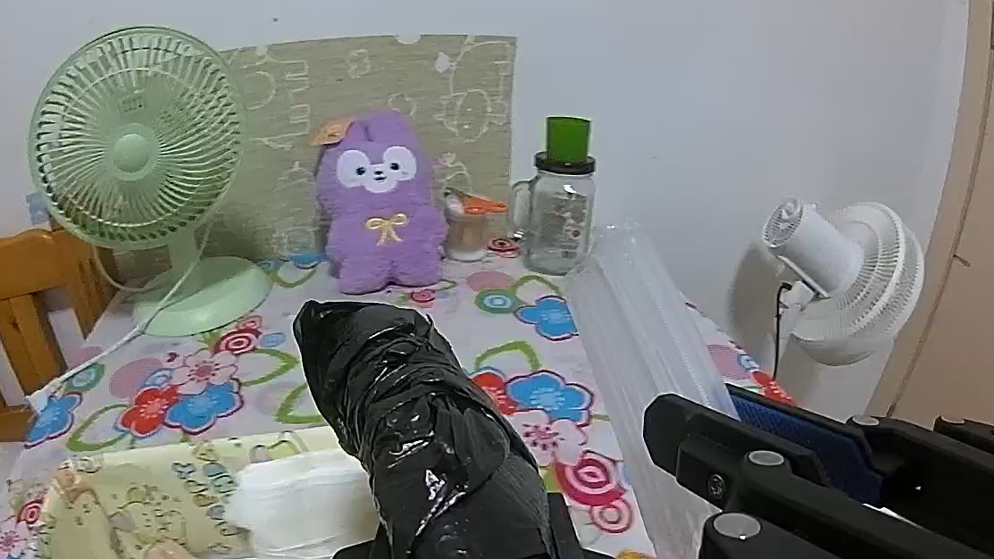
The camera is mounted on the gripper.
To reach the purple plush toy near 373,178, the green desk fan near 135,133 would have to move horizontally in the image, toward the right.
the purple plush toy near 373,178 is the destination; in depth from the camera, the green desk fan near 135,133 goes farther
